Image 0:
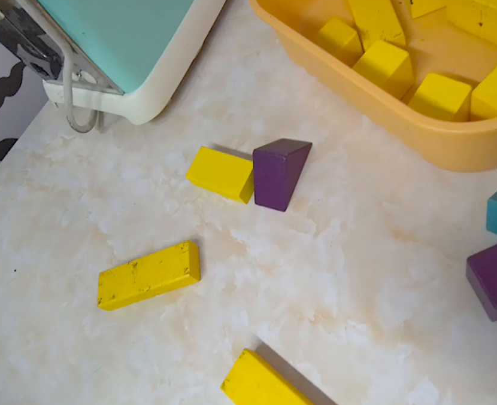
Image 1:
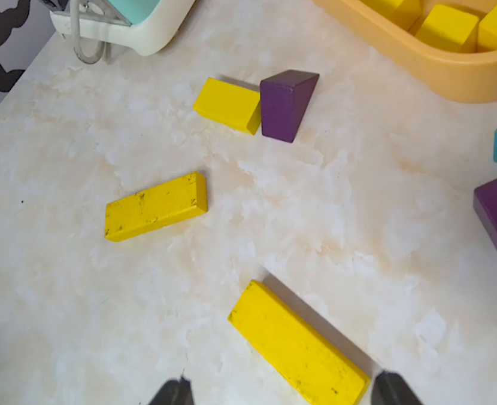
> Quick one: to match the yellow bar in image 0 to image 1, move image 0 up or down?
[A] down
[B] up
B
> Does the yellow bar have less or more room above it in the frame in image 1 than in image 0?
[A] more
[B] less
B
